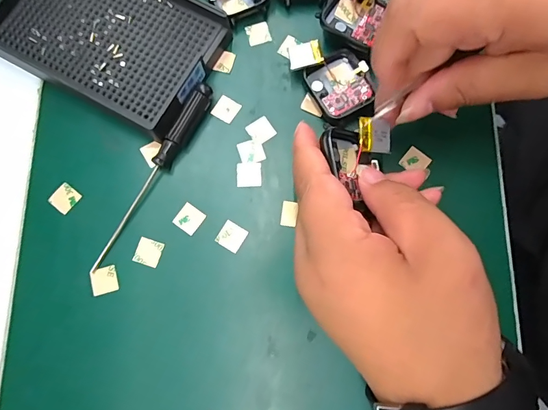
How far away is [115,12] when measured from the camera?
0.825 feet

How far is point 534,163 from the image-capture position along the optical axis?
358mm

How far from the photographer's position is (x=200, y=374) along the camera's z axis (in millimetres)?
221

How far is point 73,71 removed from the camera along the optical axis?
0.800 ft

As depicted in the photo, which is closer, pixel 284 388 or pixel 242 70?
pixel 284 388

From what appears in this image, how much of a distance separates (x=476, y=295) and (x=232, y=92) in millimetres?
185

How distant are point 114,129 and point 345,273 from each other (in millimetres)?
180

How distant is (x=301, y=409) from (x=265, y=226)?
0.349 ft

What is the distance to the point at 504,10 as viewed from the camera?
0.147 metres

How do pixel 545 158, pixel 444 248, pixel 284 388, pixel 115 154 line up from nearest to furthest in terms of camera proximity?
1. pixel 444 248
2. pixel 284 388
3. pixel 115 154
4. pixel 545 158

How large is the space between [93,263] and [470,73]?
0.231 metres

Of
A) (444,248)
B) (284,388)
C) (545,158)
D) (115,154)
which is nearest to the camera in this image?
(444,248)

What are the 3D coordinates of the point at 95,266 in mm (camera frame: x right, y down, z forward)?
(-109, 37, 233)

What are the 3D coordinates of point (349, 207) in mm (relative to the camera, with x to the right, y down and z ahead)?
(33, 1, 170)

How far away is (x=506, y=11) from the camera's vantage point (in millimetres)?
147

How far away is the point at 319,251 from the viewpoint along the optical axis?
16.6 centimetres

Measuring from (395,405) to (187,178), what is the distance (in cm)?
16.8

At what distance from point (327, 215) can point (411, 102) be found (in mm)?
80

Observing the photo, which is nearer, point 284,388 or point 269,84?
point 284,388

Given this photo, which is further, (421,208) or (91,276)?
(91,276)

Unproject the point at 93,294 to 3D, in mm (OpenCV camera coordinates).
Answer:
(-108, 54, 230)

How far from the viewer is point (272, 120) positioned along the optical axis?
0.250 meters

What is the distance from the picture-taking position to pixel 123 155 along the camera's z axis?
248 millimetres
